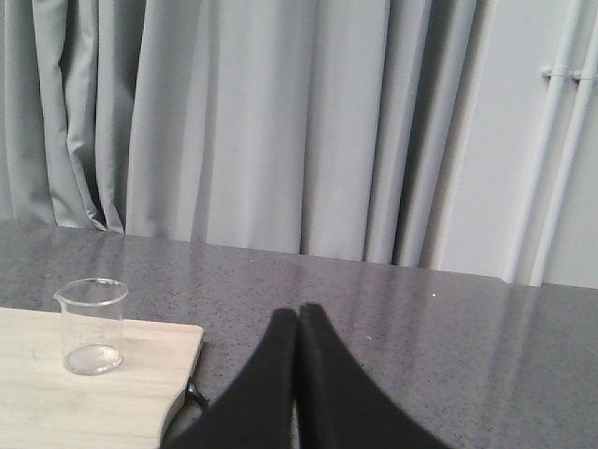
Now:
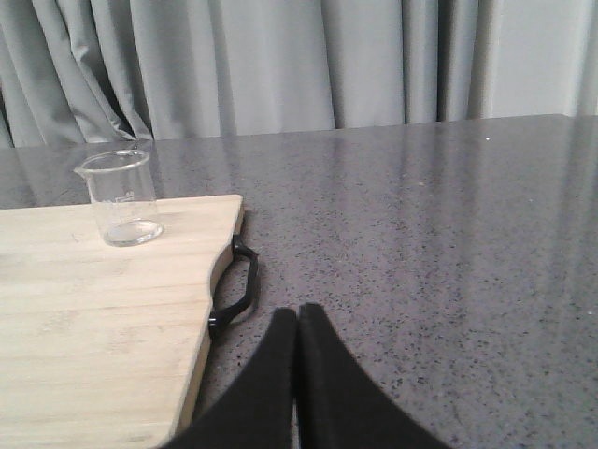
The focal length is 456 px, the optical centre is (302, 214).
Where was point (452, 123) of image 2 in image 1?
[405, 270]
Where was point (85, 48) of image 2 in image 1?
[80, 142]
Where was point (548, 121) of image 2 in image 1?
[487, 284]
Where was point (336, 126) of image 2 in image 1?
[301, 251]
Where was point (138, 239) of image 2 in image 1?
[97, 369]
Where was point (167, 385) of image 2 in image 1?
out of view
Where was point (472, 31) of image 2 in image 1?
[431, 194]
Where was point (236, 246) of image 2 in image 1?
[190, 390]
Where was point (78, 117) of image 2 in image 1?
[54, 199]
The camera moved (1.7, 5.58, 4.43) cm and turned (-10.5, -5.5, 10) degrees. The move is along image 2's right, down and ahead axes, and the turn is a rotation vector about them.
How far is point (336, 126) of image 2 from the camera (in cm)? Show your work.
Match in image 1: (301, 251)
Lens distortion: small
With the camera's turn undone = (301, 251) rotated by (10.5, 5.5, -10) degrees = (344, 163)
Shift in y = 163 − 126 = 37 px
Pixels from centre = 163 − 214 = -51 px
Depth = (focal length × move down − pixels from centre × move ahead) ÷ shift = (456 × 5.58 − (-51) × 4.43) ÷ 37 = (2544.48 − (-225.93)) ÷ 37 = 2770.41 ÷ 37 = 74.9 cm
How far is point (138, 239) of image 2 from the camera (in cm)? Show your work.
Match in image 1: (97, 369)
Lens distortion: small
With the camera's turn undone = (97, 369) rotated by (10.5, 5.5, -10) degrees = (176, 303)
Shift in y = 303 − 239 = 64 px
Pixels from centre = 303 − 214 = 89 px
Depth = (focal length × move down − pixels from centre × move ahead) ÷ shift = (456 × 5.58 − 89 × 4.43) ÷ 64 = (2544.48 − 394.27) ÷ 64 = 2150.21 ÷ 64 = 33.6 cm
